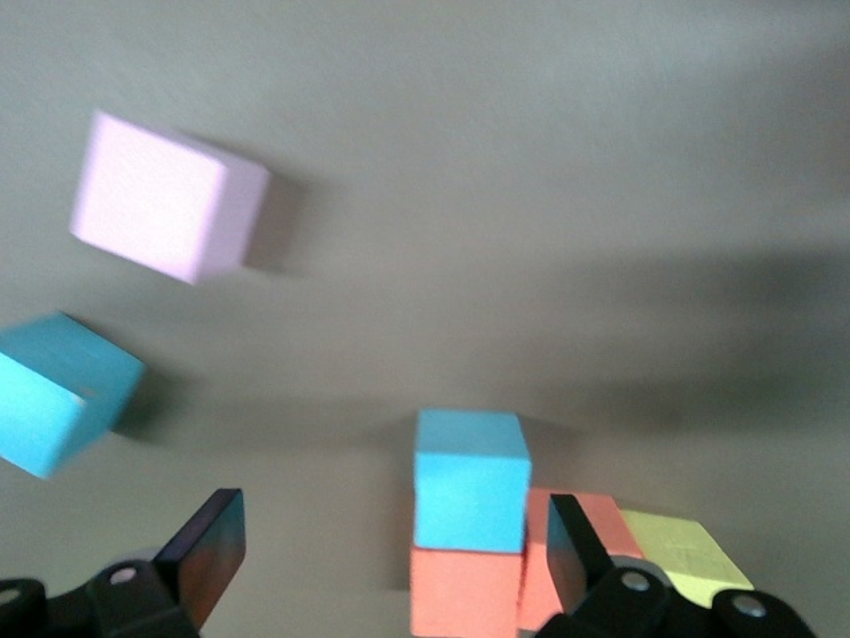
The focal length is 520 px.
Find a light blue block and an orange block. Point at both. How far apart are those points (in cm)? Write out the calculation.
Light blue block: at (473, 459), depth ≈ 27.2 cm
Orange block: at (465, 592), depth ≈ 29.5 cm
Difference in the image plane ≈ 8.3 cm
Depth difference = 29.5 − 27.2 = 2.3 cm
Straight-line distance = √(difference in the image plane² + depth difference²) = √(8.3² + 2.3²) = 8.6 cm
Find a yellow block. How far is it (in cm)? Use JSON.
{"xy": [680, 545], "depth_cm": 31.0}
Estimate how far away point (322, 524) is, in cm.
35.3
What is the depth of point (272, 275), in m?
0.309
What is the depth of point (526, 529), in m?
0.302
